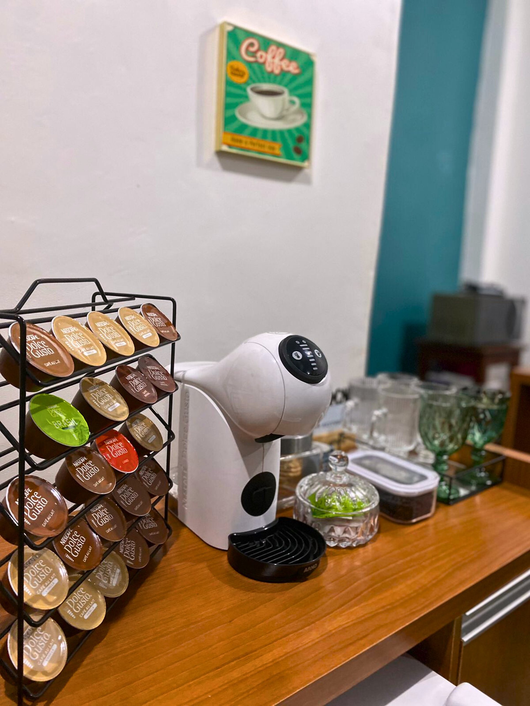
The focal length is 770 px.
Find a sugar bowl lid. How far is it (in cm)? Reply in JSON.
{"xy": [337, 491], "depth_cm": 105.1}
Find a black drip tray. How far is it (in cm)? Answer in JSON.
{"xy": [277, 551], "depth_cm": 97.7}
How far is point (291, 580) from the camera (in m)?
0.954
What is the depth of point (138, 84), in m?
1.099
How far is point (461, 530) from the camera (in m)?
1.099
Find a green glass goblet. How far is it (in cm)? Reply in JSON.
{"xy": [444, 431], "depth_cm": 120.9}
